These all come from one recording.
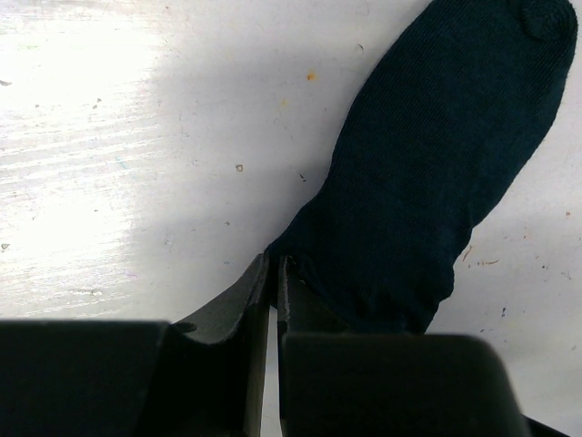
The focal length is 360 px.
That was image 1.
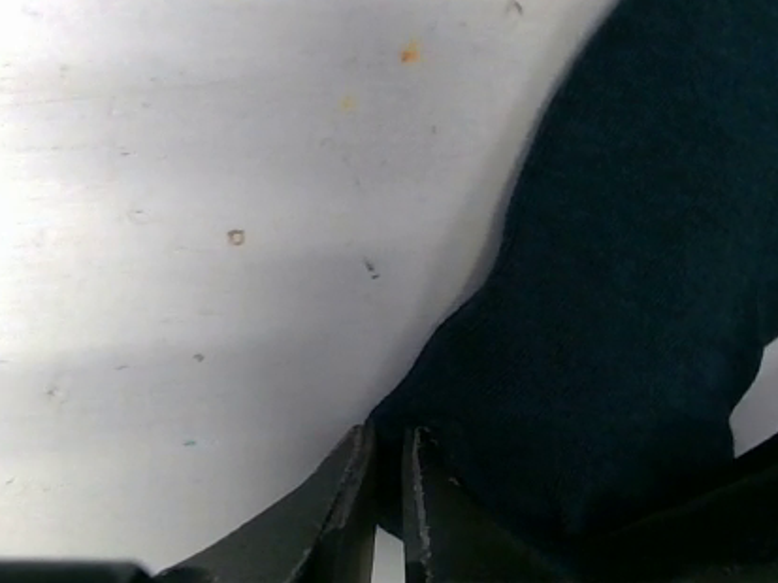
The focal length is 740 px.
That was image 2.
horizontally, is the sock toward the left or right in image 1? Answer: right
